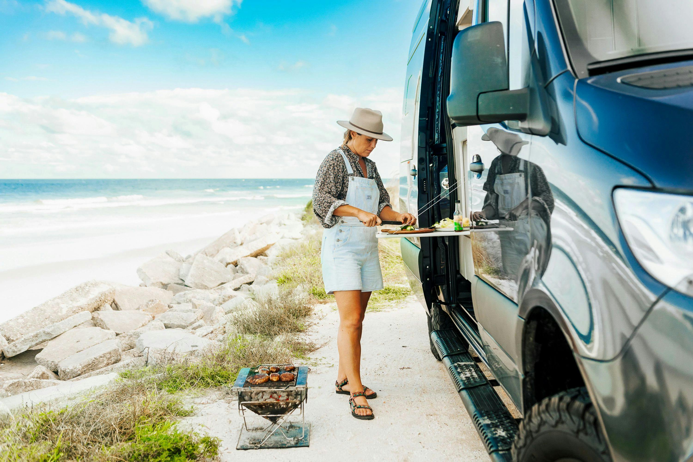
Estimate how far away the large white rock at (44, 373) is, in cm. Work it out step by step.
Endpoints: (26, 376), (58, 377)
Physical size: about 33.0 cm
Apparent size = sqrt((58 - 26)^2 + (377 - 376)^2) = 32 px
Focal length: about 500 px
Distance from the camera = focal length * physical size / apparent size = 500 * 33.0 / 32 = 515.6 cm
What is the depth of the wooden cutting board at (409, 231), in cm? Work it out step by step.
Endpoints: (382, 231), (435, 228)
Physical size: about 34.7 cm
Apparent size = sqrt((435 - 382)^2 + (231 - 228)^2) = 53 px
Distance from the camera = focal length * physical size / apparent size = 500 * 34.7 / 53 = 327.4 cm
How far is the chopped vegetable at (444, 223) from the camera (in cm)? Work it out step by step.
Endpoints: (433, 224), (453, 224)
Physical size: about 14.5 cm
Apparent size = 453 - 433 = 20 px
Distance from the camera = focal length * physical size / apparent size = 500 * 14.5 / 20 = 362.5 cm
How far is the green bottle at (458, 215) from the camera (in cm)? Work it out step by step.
Endpoints: (457, 200), (458, 231)
Physical size: about 21.3 cm
Apparent size = sqrt((458 - 457)^2 + (231 - 200)^2) = 31 px
Distance from the camera = focal length * physical size / apparent size = 500 * 21.3 / 31 = 343.5 cm
